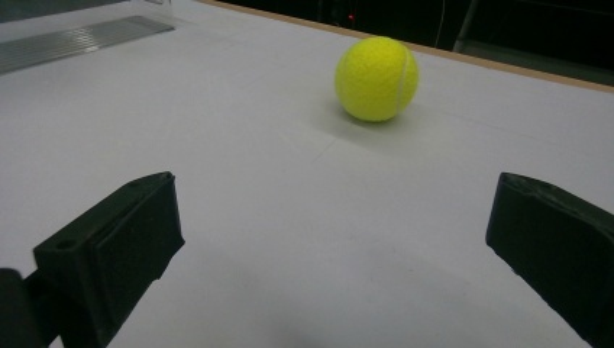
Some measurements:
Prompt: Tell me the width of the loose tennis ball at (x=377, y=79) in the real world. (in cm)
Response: ~6.3 centimeters

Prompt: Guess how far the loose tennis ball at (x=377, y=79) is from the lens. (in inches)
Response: ~8.9 inches

